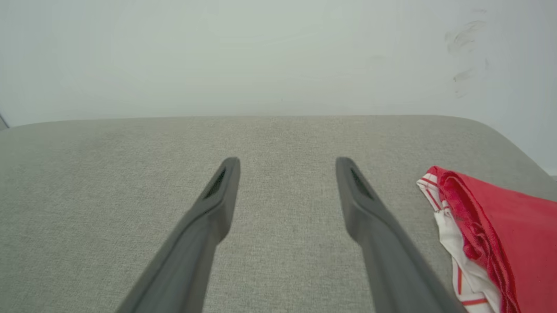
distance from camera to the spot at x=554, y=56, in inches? 21.3 in
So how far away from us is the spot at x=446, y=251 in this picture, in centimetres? 23.9 cm
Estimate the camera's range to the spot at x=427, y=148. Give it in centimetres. 37.6 cm
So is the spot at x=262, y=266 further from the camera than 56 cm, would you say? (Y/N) N
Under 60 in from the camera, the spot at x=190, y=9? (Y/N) Y
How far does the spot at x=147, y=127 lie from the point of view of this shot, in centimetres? 50.4 cm
